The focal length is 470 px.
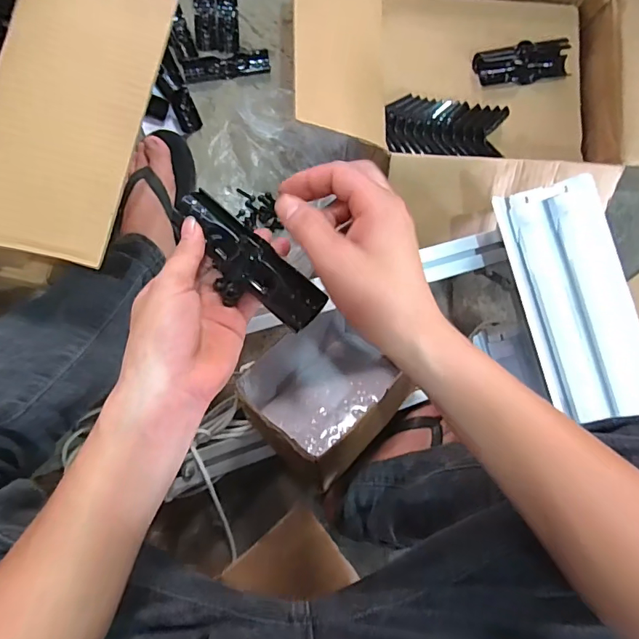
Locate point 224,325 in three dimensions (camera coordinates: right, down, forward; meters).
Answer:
(-0.070, 0.003, 0.342)

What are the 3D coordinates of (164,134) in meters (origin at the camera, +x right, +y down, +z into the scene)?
(-0.209, -0.251, 0.608)

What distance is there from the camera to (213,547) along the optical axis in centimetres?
66.7

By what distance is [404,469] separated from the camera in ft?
1.779

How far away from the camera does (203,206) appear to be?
339 mm

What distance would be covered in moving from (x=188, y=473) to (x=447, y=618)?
0.366 meters

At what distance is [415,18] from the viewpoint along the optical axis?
2.067 ft

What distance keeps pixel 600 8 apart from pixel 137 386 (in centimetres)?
79.2

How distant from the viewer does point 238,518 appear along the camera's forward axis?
26.62 inches

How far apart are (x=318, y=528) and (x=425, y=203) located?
1.368 ft

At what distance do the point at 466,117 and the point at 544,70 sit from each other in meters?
0.164

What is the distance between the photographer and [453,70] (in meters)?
0.634

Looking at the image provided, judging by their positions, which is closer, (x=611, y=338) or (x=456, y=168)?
(x=611, y=338)

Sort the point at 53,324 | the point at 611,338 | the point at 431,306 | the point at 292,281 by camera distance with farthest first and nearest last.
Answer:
the point at 611,338, the point at 53,324, the point at 292,281, the point at 431,306

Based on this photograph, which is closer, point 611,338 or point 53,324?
point 53,324

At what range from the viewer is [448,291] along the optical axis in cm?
71.7

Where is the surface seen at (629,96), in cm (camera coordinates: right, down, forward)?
(41.1, -29.7, 60.1)

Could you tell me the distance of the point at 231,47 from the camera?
2.242 ft

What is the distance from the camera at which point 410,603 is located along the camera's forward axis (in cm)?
38.2

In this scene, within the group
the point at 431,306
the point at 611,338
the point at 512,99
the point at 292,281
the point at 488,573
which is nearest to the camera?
the point at 431,306

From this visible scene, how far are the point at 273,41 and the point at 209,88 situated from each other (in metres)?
0.128

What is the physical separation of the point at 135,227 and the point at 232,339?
0.333m

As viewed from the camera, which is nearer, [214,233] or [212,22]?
[214,233]
